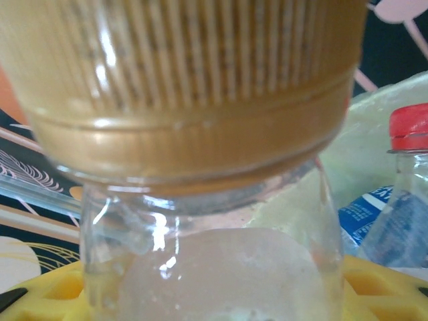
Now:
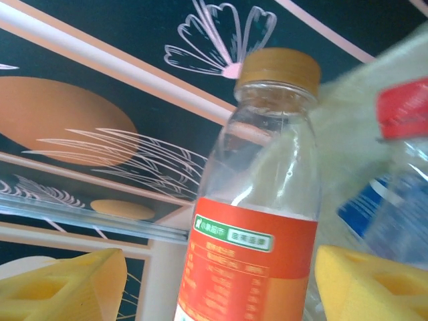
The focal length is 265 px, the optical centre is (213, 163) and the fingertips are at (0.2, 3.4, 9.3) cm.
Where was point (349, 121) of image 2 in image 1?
[363, 133]
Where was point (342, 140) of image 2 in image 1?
[352, 151]
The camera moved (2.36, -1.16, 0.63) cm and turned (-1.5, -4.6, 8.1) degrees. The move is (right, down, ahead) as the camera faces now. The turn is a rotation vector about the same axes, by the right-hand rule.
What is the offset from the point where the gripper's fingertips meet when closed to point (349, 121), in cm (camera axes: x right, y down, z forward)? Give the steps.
Same point in image 1: (363, 133)
Lens distortion: small
Without the rotation = (363, 133) rotated by (1.5, 4.6, -8.1) degrees = (387, 101)
Parallax in x = 387 - 349 = 38 px
Pixels from centre = 387 - 213 = 174 px
Depth = (focal length * move right - pixels from centre * move ahead) / parallax = (265 * 2.36 - 174 * 0.63) / 38 = (625.4 - 109.62) / 38 = 515.78 / 38 = 13.6 cm
Right of the camera = (x - centre x) * depth / focal length = (349 - 213) * 13.6 / 265 = 7.0 cm
Down from the camera = (y - centre y) * depth / focal length = (121 - 163) * 13.6 / 265 = -2.2 cm
Offset = (right, down, depth) - fingertips = (7.0, -2.2, 13.6) - (0.2, 3.4, 9.3) = (6.8, -5.6, 4.3) cm
Between the fingers? no
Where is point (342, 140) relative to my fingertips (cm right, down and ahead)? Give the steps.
Same point in image 1: (352, 151)
Lens distortion: small
Without the rotation = (352, 151) rotated by (1.5, 4.6, -8.1) degrees = (377, 121)
Parallax in x = 377 - 342 = 35 px
Pixels from centre = 377 - 213 = 164 px
Depth = (focal length * move right - pixels from centre * move ahead) / parallax = (265 * 2.36 - 164 * 0.63) / 35 = (625.4 - 103.32) / 35 = 522.08 / 35 = 14.9 cm
Right of the camera = (x - centre x) * depth / focal length = (342 - 213) * 14.9 / 265 = 7.3 cm
Down from the camera = (y - centre y) * depth / focal length = (140 - 163) * 14.9 / 265 = -1.3 cm
Offset = (right, down, depth) - fingertips = (7.3, -1.3, 14.9) - (0.2, 3.4, 9.3) = (7.1, -4.7, 5.6) cm
Between the fingers? no
